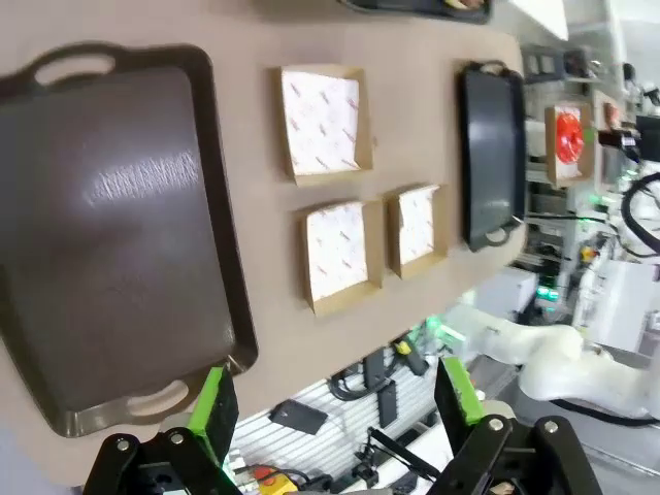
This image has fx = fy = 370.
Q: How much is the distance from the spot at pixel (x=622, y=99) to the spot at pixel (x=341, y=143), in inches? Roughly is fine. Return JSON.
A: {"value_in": 112}
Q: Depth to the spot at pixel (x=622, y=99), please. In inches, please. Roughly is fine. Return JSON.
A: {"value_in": 79}
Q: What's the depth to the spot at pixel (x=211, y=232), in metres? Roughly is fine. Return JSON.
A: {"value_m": 0.41}
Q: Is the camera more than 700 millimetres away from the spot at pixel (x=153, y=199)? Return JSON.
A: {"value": false}
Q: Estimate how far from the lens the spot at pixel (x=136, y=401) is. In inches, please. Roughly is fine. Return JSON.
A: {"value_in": 15}
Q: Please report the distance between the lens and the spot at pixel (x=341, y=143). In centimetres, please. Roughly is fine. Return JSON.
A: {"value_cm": 50}
